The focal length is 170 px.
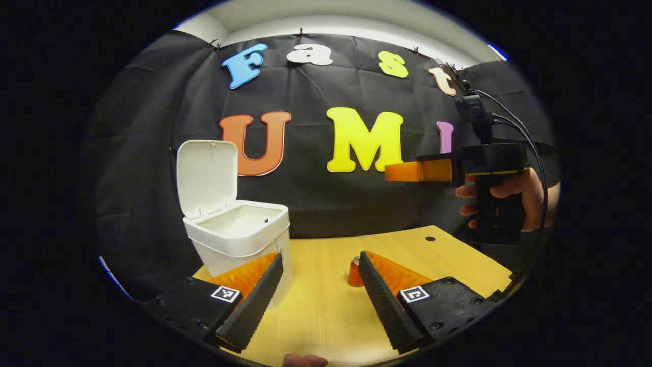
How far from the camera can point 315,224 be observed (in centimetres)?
68.7

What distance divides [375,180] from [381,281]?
0.613m

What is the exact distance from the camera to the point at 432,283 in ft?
0.216

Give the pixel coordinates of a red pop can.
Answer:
[354, 273]

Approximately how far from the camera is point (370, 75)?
603 mm

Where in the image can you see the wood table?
[326,305]

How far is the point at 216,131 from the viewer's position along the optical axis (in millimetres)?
548

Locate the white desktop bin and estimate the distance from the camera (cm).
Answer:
(239, 242), 21.7 cm

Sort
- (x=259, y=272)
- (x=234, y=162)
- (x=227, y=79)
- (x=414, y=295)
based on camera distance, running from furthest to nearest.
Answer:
(x=227, y=79)
(x=234, y=162)
(x=259, y=272)
(x=414, y=295)

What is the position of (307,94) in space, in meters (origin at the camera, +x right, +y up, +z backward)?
(-0.073, 0.458, -0.586)

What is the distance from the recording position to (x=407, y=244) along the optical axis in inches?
25.30

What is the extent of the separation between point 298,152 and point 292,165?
0.206 feet

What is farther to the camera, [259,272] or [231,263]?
[231,263]

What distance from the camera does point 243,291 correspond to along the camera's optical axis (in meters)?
0.073

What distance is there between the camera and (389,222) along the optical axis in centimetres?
72.9

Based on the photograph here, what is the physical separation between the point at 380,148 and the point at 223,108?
721mm

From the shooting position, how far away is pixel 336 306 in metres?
0.320

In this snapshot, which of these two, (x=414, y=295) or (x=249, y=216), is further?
(x=249, y=216)

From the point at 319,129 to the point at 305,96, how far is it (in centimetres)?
18.6

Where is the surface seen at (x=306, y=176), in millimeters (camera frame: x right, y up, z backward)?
(-73, 53, -630)
